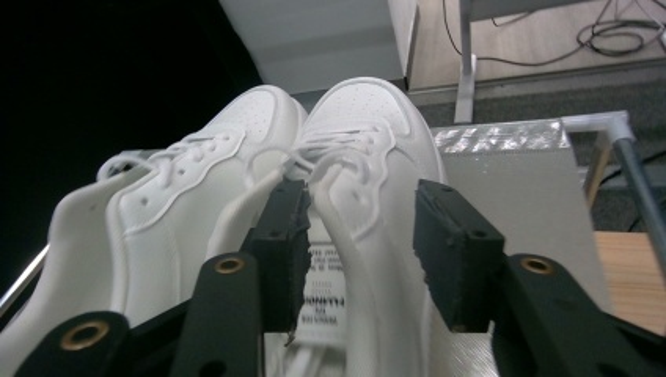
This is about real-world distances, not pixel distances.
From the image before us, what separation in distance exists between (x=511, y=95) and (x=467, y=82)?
0.635 feet

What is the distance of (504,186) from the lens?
0.22 m

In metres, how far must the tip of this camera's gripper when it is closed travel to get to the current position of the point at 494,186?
0.15

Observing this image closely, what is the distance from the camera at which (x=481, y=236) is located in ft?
0.25

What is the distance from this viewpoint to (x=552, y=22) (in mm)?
1689

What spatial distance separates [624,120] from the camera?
0.22 m

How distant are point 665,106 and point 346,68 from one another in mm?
1236

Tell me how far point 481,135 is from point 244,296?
232 millimetres

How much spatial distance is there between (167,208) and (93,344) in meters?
0.13

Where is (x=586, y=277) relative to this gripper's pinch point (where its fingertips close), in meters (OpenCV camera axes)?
(0.120, 0.039, 0.059)

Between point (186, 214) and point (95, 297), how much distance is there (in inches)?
3.10

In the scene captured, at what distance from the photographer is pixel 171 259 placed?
0.17 m

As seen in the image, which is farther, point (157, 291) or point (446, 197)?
point (157, 291)

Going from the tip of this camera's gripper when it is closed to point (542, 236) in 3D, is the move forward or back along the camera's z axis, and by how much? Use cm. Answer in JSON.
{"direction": "forward", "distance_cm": 7.9}

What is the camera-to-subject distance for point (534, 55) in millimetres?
1579

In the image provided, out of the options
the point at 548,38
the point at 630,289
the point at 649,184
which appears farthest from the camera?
the point at 548,38

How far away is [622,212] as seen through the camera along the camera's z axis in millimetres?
970

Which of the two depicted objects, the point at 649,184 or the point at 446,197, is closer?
the point at 446,197

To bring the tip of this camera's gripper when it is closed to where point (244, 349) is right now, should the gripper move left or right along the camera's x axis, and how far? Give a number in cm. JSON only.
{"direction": "left", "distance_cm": 2.2}

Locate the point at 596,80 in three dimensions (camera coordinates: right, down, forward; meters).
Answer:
(1.067, -0.433, 1.370)

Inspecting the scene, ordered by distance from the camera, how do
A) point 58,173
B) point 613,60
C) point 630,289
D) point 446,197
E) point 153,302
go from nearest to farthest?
point 446,197
point 153,302
point 630,289
point 58,173
point 613,60

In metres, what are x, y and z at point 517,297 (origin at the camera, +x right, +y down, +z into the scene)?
(0.036, 0.021, 0.065)

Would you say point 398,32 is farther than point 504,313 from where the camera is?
Yes

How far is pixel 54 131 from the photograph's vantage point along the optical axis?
0.94 m

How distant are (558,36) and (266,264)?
6.624 ft

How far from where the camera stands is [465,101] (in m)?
1.47

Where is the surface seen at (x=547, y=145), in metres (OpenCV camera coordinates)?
(0.144, -0.028, 0.226)
